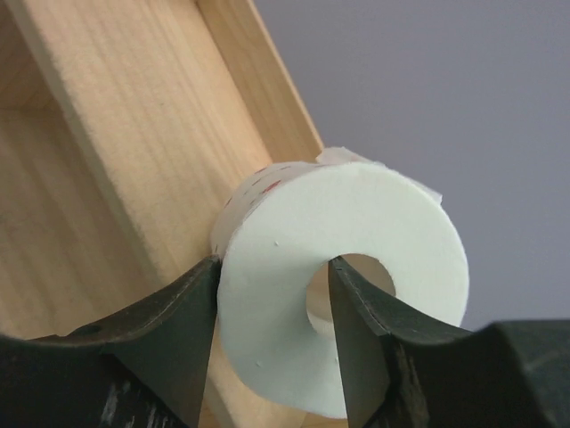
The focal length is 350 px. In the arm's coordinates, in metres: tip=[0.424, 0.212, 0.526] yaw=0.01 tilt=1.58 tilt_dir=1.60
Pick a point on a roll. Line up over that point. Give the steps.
Roll: at (299, 214)
Spot straight below the gripper: (273, 262)
Offset right in the picture: about -0.012 m (measured parallel to the ground, though from here the point appears right of the landing spot)
Offset up in the picture: about 0.006 m
Picture right, in the arm's axes = (cos(yaw), sin(yaw)) = (cos(0.01), sin(0.01)) = (1.000, 0.010)
Picture up, in the arm's axes = (-sin(yaw), cos(yaw)) = (-0.010, 1.000)
Move = offset right * picture right + offset up * picture up = -0.012 * (1.000, 0.010) + 0.006 * (-0.010, 1.000) = (-0.012, 0.006) m
Goal = tip + move = (0.424, 0.212) + (-0.012, 0.006) = (0.412, 0.218) m
Length of the move = sqrt((-0.012)^2 + 0.006^2) = 0.013 m
Lined up already (within 0.02 m)? 0.013 < 0.02, so yes
